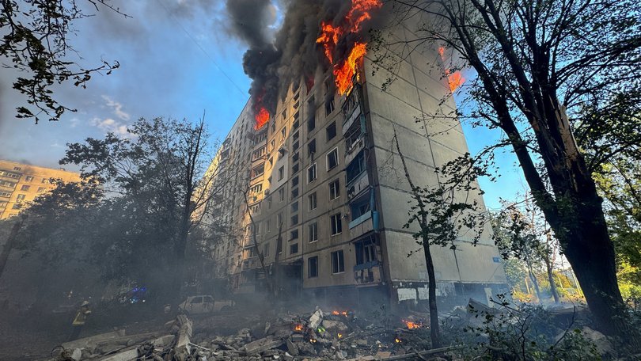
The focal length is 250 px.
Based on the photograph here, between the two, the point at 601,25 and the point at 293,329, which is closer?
the point at 601,25

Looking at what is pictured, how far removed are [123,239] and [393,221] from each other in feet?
71.1

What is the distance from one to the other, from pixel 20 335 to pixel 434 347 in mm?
20528

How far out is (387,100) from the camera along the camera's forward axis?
23.4m

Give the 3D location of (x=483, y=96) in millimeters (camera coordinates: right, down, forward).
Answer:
(5393, -2781, 8406)

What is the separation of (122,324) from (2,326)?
6249 mm

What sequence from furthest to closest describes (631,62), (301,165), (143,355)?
1. (301,165)
2. (143,355)
3. (631,62)

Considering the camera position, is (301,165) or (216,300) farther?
(301,165)

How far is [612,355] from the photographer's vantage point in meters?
5.86

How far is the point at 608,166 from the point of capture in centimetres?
1437

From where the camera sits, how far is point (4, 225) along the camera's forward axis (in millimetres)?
43438

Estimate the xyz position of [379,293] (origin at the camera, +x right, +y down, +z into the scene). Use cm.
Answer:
(386, 737, 1666)

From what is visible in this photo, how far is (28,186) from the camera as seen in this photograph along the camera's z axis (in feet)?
255

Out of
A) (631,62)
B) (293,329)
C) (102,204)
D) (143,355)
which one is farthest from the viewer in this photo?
(102,204)

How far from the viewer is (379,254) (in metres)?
17.0

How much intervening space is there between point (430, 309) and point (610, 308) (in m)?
5.22

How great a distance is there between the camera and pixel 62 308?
72.4 ft

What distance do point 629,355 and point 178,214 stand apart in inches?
1001

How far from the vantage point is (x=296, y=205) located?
2898cm

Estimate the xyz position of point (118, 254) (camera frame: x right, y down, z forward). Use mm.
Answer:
(-16856, 6168, 21234)

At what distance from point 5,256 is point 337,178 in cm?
2501

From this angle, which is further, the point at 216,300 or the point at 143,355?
the point at 216,300

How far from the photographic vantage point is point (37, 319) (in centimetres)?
1578
